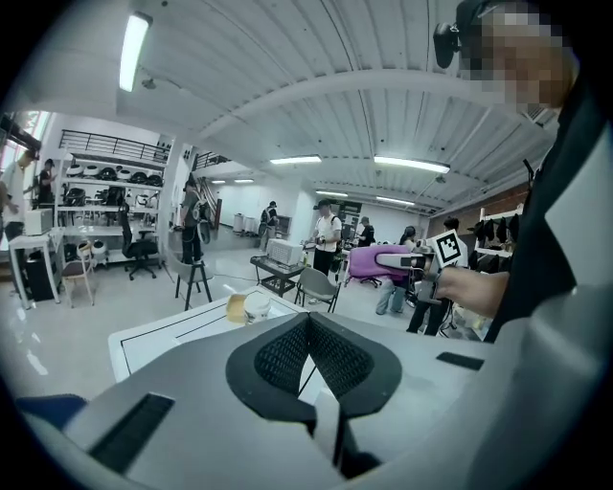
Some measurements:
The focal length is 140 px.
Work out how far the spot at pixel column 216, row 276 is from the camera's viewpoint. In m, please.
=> 2.51
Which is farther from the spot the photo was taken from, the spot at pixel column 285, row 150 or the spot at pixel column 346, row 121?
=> spot at pixel column 285, row 150
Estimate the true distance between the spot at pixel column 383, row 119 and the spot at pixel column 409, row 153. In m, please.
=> 1.09
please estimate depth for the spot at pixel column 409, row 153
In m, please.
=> 2.25
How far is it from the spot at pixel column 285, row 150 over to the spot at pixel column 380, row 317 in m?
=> 4.34
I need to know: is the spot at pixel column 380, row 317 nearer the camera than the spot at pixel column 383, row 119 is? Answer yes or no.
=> No.
